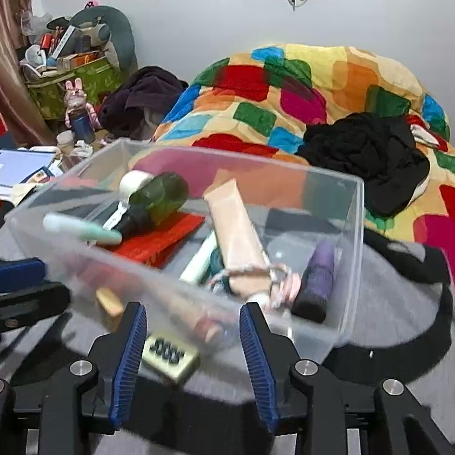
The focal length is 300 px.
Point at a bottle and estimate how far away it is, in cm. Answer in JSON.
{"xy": [165, 193], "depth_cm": 26.7}
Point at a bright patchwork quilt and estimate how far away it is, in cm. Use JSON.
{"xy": [256, 102], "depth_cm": 66.4}
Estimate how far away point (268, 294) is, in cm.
18.7
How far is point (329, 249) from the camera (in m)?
0.22
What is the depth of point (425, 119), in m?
0.58
